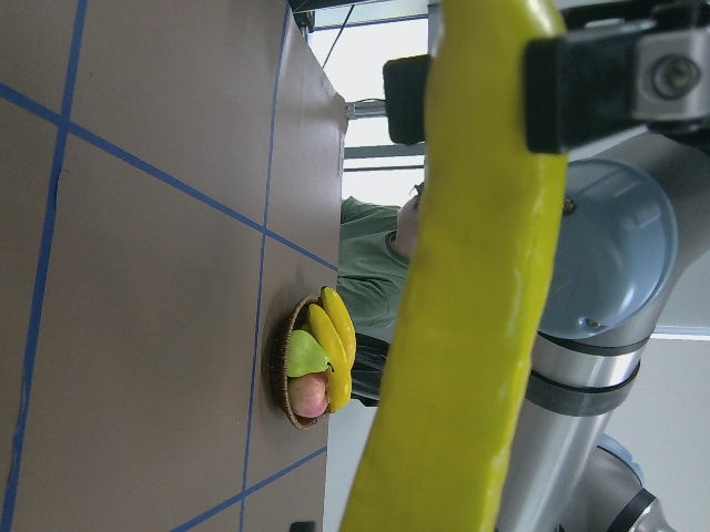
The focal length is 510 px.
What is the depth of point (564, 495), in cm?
35.3
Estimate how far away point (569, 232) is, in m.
0.244
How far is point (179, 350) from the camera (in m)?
0.597
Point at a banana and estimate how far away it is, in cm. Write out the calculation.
Pixel: (334, 304)
Edges: (326, 286), (354, 354)
Size in the image = √((354 − 326)² + (354 − 286)²) = 74 px
Actual size ≈ 13.2 cm
Distance from the camera = focal length × actual size ÷ size in the image = 510 × 13.2 ÷ 74 = 91.0 cm
